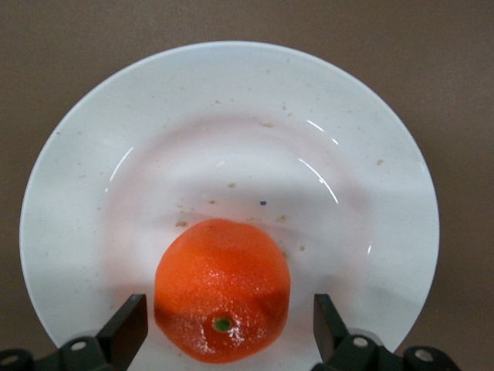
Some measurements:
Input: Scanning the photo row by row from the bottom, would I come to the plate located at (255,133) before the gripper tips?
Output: No.
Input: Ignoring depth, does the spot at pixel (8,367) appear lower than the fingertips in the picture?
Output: Yes.
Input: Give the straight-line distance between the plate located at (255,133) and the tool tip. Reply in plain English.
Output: The straight-line distance between the gripper tips and the plate is 94 mm.
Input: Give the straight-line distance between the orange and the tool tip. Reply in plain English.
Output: The straight-line distance between the gripper tips and the orange is 39 mm.
